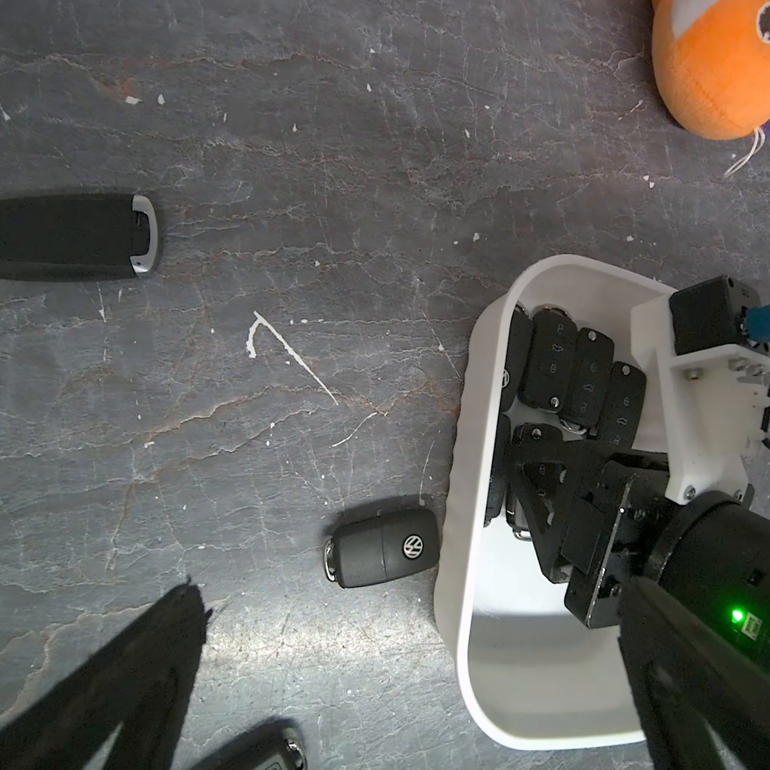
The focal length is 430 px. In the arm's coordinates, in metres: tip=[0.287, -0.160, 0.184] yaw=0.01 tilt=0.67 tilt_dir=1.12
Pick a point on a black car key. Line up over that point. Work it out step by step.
Black car key: at (380, 549)
Spot straight below the gripper: (315, 494)
Error right in the image ≈ 0.036 m
Error up in the image ≈ -0.028 m
Image right, in the arm's axes = (cos(yaw), sin(yaw)) = (cos(0.01), sin(0.01)) = (1.000, 0.010)
Image up, in the arm's axes = (-sin(yaw), cos(yaw)) = (-0.010, 1.000)
Move = error right × image right + error up × image up = 0.036 × (1.000, 0.010) + (-0.028) × (-0.010, 1.000) = (0.036, -0.028) m
New position = tip + move = (0.287, -0.160) + (0.036, -0.028) = (0.323, -0.188) m
Length of the move = √(0.036² + (-0.028)²) = 0.046 m
Already lined up (within 0.02 m)? 0.046 ≥ 0.02, so no
